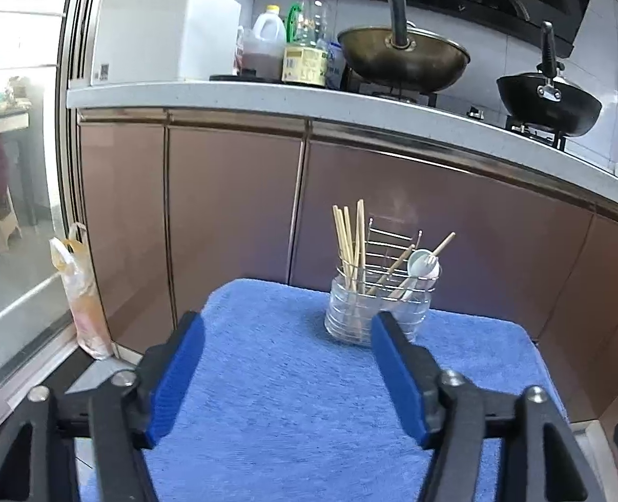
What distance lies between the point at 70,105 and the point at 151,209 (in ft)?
1.070

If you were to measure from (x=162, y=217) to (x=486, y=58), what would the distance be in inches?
42.20

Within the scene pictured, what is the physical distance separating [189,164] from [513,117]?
789 millimetres

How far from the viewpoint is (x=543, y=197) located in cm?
42.6

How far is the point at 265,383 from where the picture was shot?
36.7cm

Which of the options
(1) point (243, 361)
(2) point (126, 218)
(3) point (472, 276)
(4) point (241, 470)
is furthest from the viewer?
(2) point (126, 218)

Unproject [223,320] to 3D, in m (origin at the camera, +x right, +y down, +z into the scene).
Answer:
(-0.129, 0.107, 0.460)

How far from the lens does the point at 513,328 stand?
507 mm

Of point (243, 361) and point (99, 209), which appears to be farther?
point (99, 209)

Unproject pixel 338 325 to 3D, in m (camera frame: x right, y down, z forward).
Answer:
(0.043, 0.107, 0.441)

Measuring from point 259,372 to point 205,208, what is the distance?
312mm

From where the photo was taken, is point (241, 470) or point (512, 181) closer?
point (241, 470)

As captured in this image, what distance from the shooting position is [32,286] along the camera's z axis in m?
0.687

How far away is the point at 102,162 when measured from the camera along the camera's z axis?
0.546 meters

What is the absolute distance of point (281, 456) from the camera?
277mm

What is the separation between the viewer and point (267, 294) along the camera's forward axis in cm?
53.8

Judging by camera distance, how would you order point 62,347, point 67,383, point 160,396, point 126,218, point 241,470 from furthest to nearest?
point 62,347, point 67,383, point 126,218, point 241,470, point 160,396

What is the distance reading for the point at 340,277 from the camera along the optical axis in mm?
431

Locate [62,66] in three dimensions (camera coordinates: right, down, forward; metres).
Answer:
(-0.689, -0.513, 0.564)

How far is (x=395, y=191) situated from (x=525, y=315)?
15.27 inches

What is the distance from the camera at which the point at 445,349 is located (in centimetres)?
45.1

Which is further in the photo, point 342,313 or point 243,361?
point 342,313

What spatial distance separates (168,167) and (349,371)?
18.18 inches
